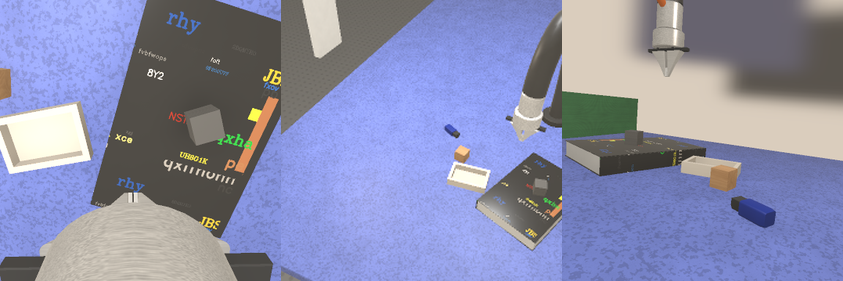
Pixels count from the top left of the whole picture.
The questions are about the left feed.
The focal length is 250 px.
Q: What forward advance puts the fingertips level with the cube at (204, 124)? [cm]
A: 11.6
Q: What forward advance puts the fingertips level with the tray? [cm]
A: 17.8
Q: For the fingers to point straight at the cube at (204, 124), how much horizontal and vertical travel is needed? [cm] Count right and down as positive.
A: [7.0, -1.1]
